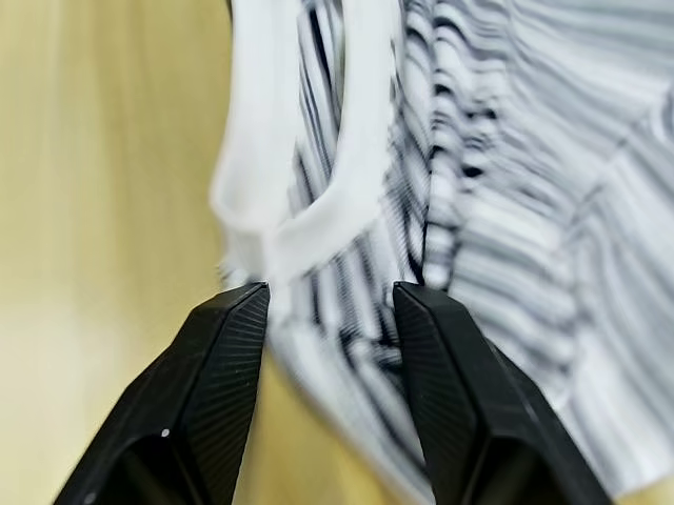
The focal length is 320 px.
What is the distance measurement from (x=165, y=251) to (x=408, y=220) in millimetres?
82

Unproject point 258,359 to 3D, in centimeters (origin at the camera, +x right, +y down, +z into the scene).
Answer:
(-2.1, 2.4, 8.7)

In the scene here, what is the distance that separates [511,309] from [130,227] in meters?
0.129

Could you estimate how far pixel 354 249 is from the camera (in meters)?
0.102

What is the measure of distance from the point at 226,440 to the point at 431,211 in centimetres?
8.3

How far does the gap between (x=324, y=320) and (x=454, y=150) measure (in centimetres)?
7.0

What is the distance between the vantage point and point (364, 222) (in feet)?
0.336

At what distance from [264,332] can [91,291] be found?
0.067 metres

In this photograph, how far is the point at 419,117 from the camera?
112 mm

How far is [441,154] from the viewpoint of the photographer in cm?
10.5

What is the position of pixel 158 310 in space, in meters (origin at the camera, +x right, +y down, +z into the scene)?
(-0.058, 0.013, 0.104)

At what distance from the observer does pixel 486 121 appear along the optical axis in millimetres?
112

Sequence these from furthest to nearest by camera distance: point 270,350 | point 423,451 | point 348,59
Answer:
point 348,59, point 270,350, point 423,451

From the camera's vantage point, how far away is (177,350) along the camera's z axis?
62 mm

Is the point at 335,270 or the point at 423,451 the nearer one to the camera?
the point at 423,451

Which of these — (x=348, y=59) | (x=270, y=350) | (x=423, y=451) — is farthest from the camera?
(x=348, y=59)

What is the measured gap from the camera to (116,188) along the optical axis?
0.121 metres

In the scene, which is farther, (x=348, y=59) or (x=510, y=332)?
(x=348, y=59)

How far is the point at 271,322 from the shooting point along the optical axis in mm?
94

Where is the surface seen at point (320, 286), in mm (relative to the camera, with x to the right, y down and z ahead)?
(-5, 5, 102)

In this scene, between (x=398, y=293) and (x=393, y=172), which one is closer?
(x=398, y=293)

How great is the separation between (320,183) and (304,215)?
1.3 centimetres

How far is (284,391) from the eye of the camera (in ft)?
0.292
